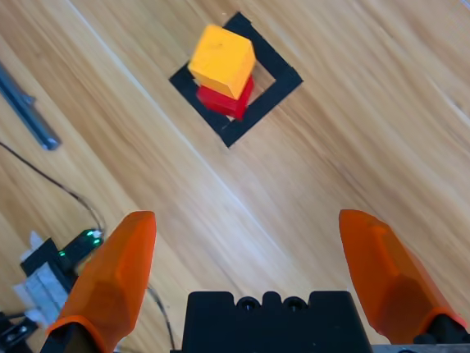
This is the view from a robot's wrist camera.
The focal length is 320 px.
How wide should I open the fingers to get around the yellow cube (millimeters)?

52 mm

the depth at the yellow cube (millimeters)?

259 mm

